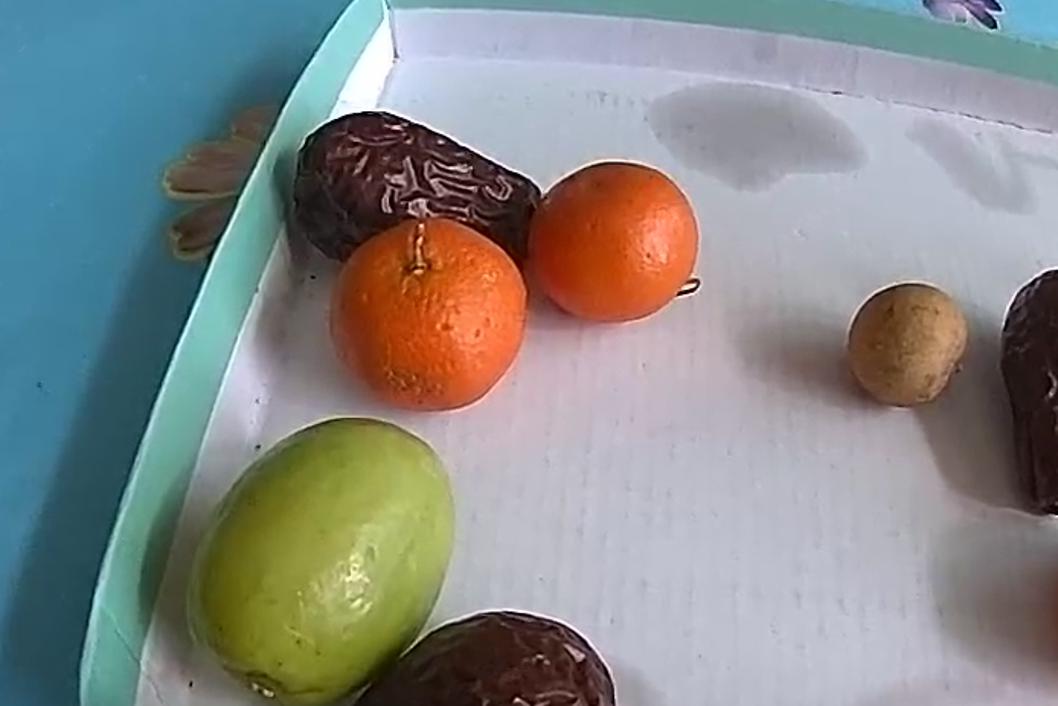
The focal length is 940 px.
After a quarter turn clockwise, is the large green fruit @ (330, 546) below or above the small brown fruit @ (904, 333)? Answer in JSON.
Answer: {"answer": "above"}
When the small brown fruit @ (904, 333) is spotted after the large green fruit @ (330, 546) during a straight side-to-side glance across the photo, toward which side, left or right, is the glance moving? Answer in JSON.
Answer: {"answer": "right"}
